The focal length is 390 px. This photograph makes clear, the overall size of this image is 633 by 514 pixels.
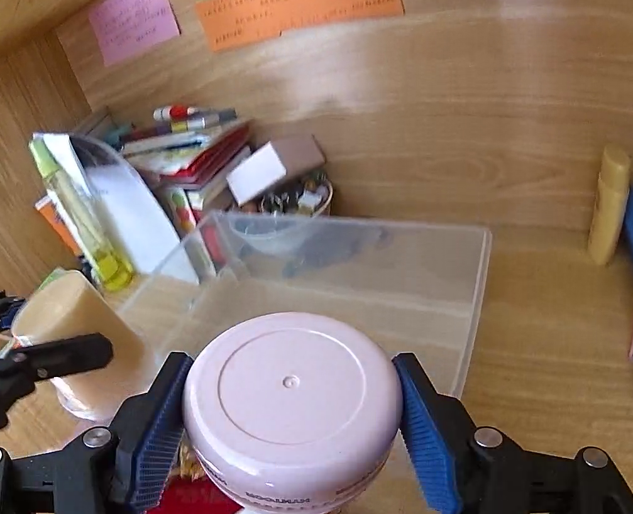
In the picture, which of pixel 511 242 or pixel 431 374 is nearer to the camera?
pixel 431 374

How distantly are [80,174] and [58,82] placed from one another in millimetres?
286

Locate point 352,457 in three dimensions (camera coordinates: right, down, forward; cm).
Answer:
(0.9, 4.9, 8.5)

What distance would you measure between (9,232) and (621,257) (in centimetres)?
70.4

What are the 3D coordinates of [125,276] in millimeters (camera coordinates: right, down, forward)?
(-246, 24, 457)

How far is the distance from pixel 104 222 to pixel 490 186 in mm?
448

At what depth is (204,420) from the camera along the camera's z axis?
3.50 inches

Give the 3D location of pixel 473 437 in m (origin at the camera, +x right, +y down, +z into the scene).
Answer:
(0.036, 0.040, 0.076)

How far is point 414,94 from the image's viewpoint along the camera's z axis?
319 mm

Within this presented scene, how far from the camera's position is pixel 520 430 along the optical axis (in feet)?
0.68

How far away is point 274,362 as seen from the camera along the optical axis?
0.346 ft

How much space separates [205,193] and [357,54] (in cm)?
19.7

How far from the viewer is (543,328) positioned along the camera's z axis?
0.26 metres

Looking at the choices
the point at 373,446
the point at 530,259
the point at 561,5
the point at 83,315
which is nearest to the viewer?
the point at 373,446

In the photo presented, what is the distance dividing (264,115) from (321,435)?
0.37 metres

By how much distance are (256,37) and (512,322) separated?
0.35 m

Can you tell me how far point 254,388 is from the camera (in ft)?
0.32

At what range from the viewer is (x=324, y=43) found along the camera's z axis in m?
0.32

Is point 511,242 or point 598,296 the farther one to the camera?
point 511,242

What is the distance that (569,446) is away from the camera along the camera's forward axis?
186mm

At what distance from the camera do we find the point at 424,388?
0.10m

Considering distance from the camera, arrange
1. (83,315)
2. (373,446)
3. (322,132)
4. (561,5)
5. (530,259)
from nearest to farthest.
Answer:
(373,446) < (83,315) < (561,5) < (530,259) < (322,132)
